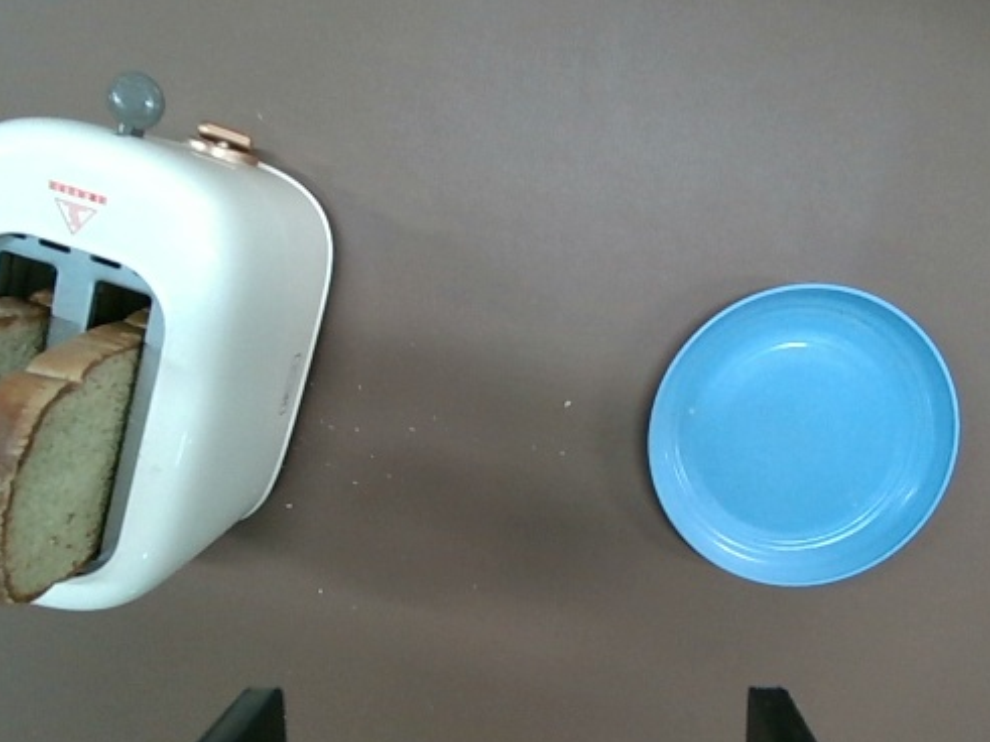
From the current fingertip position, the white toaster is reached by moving 0.178 m to the left, 0.126 m up and 0.176 m forward.
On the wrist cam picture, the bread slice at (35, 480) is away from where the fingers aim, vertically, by 0.023 m up.
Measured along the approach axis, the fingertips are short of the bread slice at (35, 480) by 0.133 m.
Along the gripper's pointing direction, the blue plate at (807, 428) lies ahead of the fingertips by 0.356 m.
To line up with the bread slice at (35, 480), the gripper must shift left.
